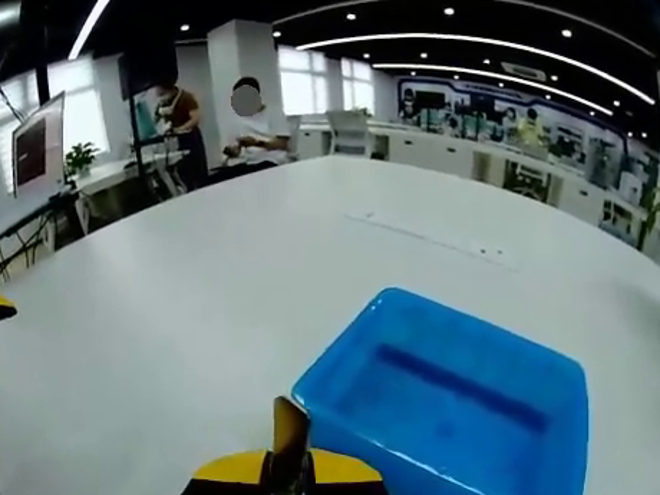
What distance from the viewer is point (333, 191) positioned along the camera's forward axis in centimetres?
66.8

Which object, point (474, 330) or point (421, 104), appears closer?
point (474, 330)

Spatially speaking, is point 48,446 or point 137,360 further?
point 137,360

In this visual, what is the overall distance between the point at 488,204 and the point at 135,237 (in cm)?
75.9

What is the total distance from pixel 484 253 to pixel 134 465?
47.7 cm

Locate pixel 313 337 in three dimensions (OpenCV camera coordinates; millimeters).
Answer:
(-13, 77, 251)

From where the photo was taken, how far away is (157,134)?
1465mm

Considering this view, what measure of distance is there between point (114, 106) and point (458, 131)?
5.501 metres

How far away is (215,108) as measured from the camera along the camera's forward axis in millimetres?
3739

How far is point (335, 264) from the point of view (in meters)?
0.367

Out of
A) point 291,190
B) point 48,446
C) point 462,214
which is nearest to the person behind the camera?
point 48,446

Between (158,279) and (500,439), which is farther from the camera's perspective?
(158,279)

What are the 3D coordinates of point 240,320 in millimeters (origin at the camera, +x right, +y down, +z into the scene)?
(-84, 68, 268)

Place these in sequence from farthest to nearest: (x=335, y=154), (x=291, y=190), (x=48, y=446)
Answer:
1. (x=335, y=154)
2. (x=291, y=190)
3. (x=48, y=446)

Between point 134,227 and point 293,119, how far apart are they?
206.9 centimetres

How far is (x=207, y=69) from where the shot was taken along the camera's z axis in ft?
12.712

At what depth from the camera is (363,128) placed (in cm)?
275.5

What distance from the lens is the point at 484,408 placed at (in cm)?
17.6

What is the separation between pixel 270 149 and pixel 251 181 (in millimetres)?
1492

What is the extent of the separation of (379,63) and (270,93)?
134.65 inches

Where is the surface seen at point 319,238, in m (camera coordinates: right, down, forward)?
(-0.015, -0.012, 0.434)

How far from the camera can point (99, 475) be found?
0.110m

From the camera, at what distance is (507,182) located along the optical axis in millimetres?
4133
